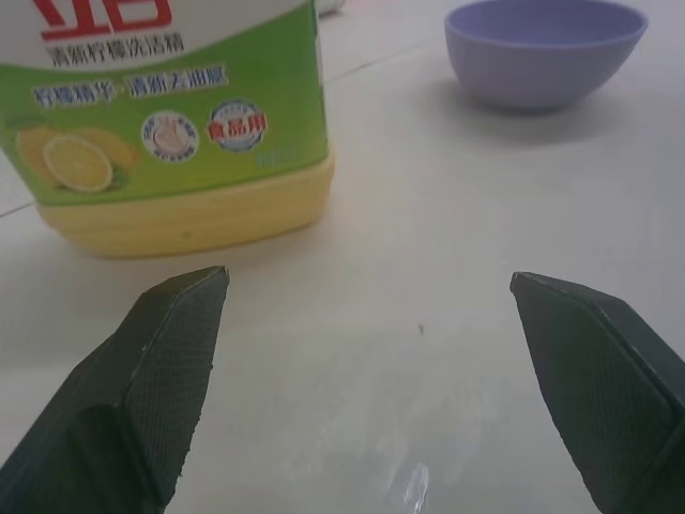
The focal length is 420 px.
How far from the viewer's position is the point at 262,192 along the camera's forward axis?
192 mm

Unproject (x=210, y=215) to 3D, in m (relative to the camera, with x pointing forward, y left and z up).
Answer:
(0.196, 0.061, 0.020)

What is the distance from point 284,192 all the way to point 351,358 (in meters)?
0.082

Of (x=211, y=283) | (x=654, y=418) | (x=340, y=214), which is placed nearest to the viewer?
(x=654, y=418)

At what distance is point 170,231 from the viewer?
19.9cm

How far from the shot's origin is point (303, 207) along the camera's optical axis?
0.673 feet

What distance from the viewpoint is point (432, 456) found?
5.30 inches

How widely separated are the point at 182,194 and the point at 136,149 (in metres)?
0.026

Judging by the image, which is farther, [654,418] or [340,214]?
[340,214]

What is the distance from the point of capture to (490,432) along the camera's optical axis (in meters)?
0.138

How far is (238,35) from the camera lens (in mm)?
152

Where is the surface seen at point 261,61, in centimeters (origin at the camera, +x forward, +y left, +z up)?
(15.9, 3.0, 7.5)

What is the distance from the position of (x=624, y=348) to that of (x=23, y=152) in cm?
20.8

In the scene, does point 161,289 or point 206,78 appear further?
point 206,78

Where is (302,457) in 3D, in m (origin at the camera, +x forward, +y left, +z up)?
(0.137, 0.013, -0.065)

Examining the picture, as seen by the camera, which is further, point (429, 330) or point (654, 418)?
point (429, 330)

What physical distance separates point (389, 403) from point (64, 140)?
16.2 cm

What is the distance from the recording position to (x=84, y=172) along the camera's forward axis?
0.577ft

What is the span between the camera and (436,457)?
0.134m

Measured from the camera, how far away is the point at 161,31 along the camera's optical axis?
146 mm

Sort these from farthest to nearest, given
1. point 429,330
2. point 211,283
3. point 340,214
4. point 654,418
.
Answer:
point 340,214
point 429,330
point 211,283
point 654,418

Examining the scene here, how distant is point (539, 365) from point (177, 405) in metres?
0.072

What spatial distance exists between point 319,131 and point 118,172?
3.44 inches
